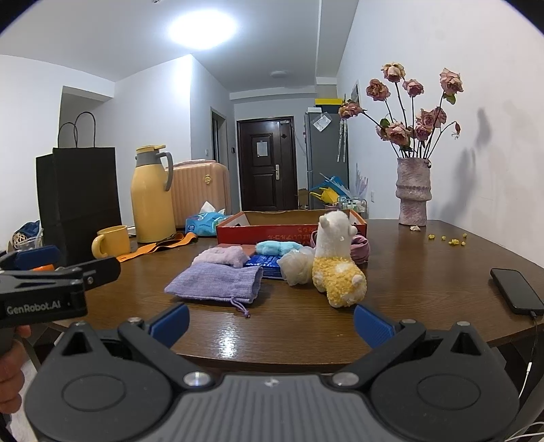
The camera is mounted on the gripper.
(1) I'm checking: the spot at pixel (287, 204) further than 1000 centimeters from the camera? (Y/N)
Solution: N
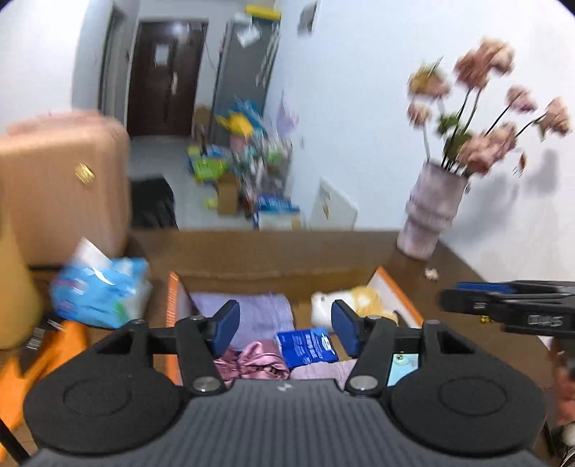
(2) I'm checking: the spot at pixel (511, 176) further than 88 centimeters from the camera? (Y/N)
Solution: N
